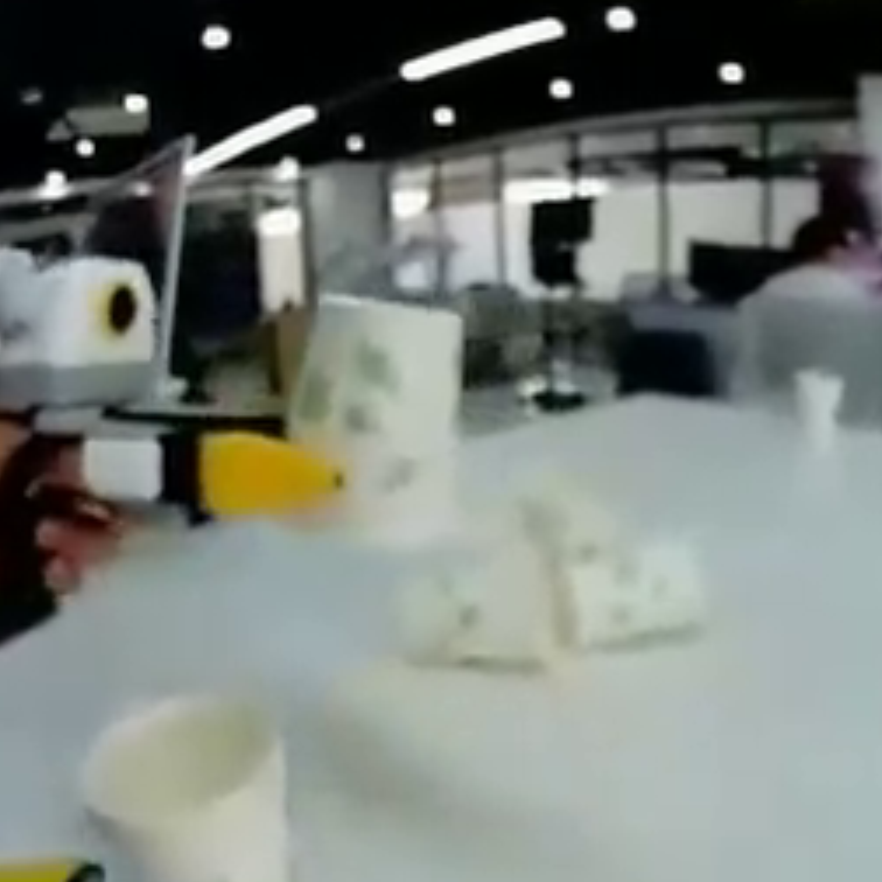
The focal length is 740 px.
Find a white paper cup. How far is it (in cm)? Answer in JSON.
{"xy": [621, 596], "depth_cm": 45.0}
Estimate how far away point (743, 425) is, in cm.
109.9
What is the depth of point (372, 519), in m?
0.252
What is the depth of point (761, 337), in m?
2.129
